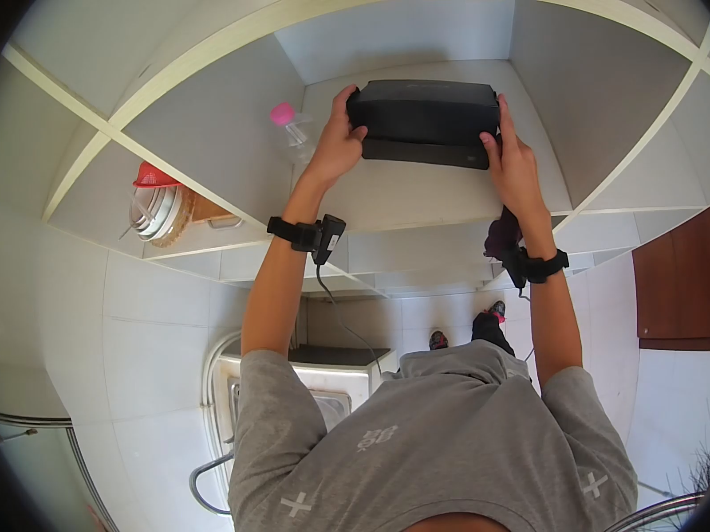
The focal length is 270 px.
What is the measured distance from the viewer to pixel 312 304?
5.269ft

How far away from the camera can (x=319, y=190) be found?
32.7 centimetres

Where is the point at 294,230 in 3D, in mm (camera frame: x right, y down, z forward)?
(-75, -43, 329)

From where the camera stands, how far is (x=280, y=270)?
1.088 feet

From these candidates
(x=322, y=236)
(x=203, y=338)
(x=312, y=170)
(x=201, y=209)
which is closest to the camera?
(x=312, y=170)

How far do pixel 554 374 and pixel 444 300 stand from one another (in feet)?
3.69

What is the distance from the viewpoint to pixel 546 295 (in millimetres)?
296

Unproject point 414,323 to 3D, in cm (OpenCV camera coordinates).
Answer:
(32.0, 31.4, 144.9)

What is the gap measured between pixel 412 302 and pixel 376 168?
3.695 ft

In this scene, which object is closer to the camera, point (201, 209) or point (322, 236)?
point (322, 236)

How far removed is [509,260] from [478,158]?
16.0 centimetres

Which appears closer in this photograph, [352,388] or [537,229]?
[537,229]

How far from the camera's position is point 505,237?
0.37m

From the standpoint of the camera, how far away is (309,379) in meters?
0.77

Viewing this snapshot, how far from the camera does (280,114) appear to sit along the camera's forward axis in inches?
11.98

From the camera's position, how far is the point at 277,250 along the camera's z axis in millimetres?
332

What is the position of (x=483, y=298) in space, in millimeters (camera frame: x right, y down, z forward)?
(704, 186, 1380)

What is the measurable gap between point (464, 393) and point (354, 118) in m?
0.43

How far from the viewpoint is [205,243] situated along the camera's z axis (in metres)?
0.52

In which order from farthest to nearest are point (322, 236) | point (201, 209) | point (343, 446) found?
point (201, 209) → point (322, 236) → point (343, 446)

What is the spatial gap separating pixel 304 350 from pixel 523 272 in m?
1.46

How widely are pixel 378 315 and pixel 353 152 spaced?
1262 mm

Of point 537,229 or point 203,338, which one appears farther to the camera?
point 203,338
